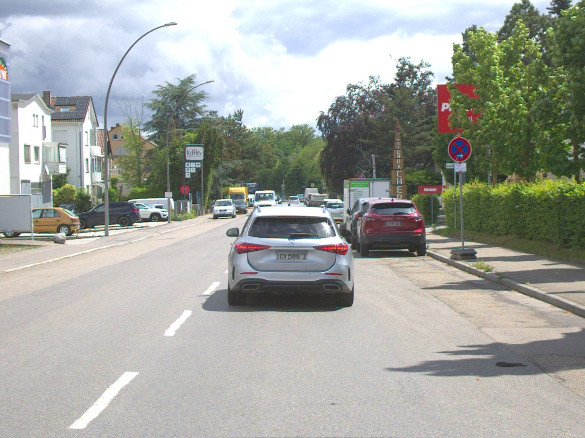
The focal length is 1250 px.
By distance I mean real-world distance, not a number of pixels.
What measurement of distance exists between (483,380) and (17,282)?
17.0 m

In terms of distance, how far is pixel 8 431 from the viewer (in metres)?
8.42

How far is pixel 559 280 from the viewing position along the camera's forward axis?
73.5 feet

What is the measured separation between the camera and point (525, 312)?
57.0 ft

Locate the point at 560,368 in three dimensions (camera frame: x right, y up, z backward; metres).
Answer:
(2.48, -1.38, -11.57)

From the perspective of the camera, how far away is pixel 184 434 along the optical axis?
328 inches

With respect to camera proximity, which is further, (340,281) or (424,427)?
(340,281)

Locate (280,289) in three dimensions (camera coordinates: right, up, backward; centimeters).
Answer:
(-16, -94, -1675)

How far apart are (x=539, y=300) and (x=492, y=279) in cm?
534

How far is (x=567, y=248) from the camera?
31.3 m

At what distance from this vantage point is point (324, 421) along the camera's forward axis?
29.0 ft

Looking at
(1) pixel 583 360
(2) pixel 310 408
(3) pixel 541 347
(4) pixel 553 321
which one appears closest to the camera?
(2) pixel 310 408

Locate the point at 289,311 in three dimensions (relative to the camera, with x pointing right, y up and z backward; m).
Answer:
(-0.05, -1.29, -17.55)

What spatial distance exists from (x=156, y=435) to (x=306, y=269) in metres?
8.66

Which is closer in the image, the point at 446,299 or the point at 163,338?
the point at 163,338

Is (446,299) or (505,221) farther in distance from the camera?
(505,221)

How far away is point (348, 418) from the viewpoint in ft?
29.2

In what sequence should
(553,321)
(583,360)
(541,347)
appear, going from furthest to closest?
1. (553,321)
2. (541,347)
3. (583,360)

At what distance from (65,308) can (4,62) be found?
211 feet

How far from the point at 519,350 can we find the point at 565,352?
0.52m

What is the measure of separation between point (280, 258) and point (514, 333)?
3.44 metres

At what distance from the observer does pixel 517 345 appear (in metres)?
13.5

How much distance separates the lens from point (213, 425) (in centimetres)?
860
